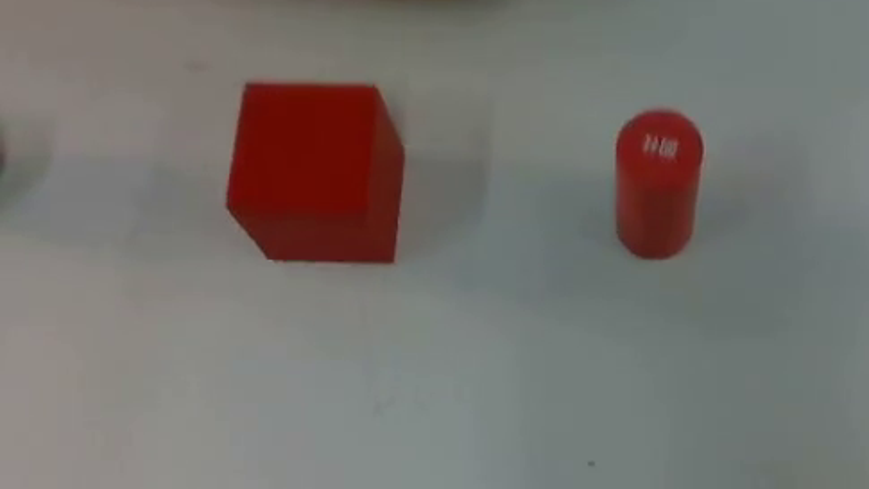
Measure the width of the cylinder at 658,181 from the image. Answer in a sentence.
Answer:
The width across the cylinder at 658,181 works out to 2.7 cm.
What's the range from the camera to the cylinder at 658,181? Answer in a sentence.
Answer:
Seen from the camera, the cylinder at 658,181 lies at a depth of 35.6 cm.
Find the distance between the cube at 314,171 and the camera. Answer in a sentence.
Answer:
The distance between the camera and the cube at 314,171 comes out to 37.8 cm.
